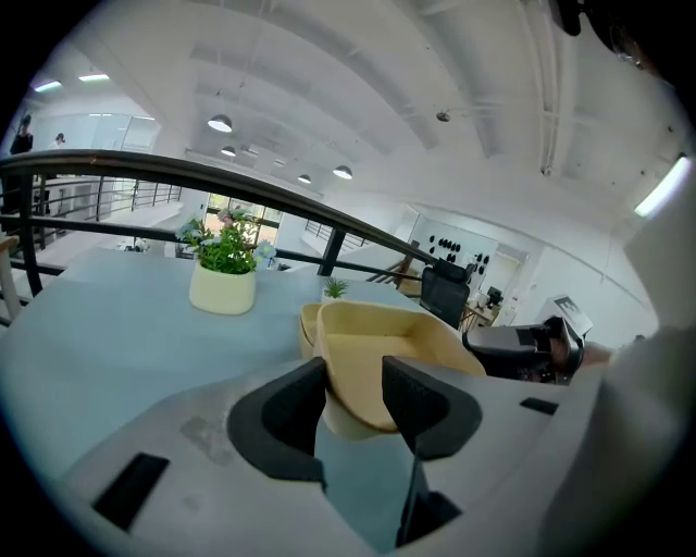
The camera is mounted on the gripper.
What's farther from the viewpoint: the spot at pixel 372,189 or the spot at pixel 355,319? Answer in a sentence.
Of the spot at pixel 372,189 and the spot at pixel 355,319, the more distant from the viewpoint is the spot at pixel 372,189.

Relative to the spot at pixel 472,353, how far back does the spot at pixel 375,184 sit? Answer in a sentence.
From the viewpoint, the spot at pixel 375,184 is farther than the spot at pixel 472,353 by approximately 4.32 m.

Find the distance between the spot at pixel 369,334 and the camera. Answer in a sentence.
The spot at pixel 369,334 appears at a camera distance of 0.18 m.

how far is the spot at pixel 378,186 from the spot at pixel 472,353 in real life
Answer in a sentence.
The distance of the spot at pixel 472,353 from the spot at pixel 378,186 is about 5.12 m.

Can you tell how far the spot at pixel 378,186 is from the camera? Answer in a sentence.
The distance between the lens and the spot at pixel 378,186 is 4.41 m.

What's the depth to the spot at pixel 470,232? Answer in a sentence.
The spot at pixel 470,232 is at a depth of 4.25 m.

